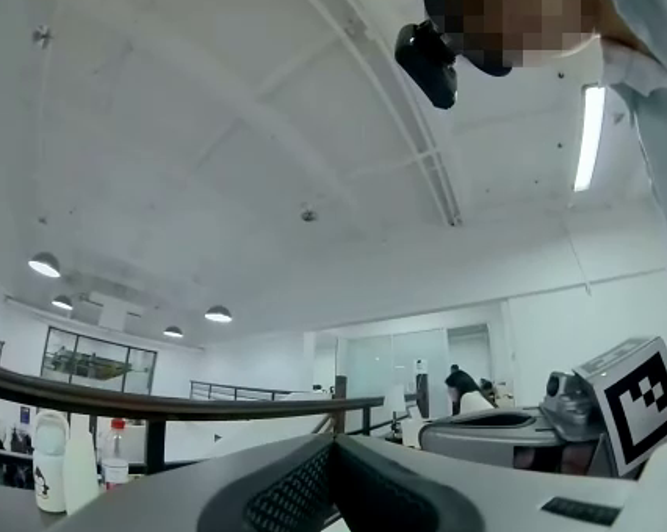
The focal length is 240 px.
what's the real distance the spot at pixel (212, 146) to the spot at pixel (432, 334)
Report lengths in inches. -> 195.5 inches
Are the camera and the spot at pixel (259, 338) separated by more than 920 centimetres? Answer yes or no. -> no
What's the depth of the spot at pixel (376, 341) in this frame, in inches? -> 202.0 inches
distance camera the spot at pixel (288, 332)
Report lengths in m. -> 4.294 metres
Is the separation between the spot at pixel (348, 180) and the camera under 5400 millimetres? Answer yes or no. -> yes
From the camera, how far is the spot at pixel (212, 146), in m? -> 2.580 metres
